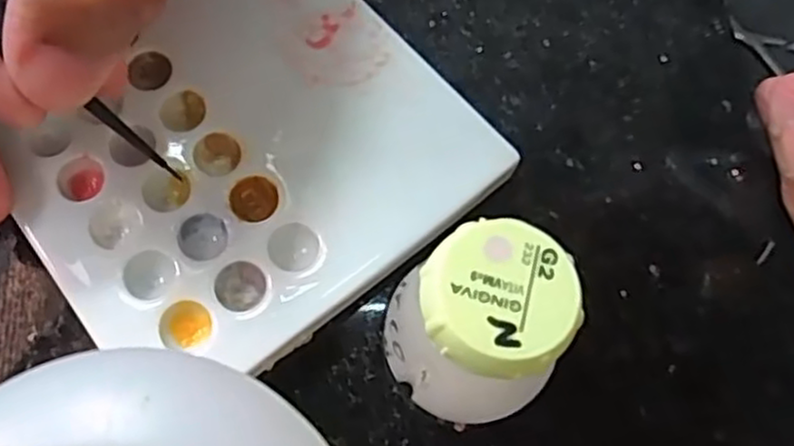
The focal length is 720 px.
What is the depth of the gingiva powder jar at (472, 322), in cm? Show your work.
Edges: (483, 218), (483, 425)
Actual size ≈ 3.7 cm
Size in pixels = 425 - 218 = 207 px
Depth = focal length · actual size / size in pixels = 720 · 3.7 / 207 = 12.9 cm
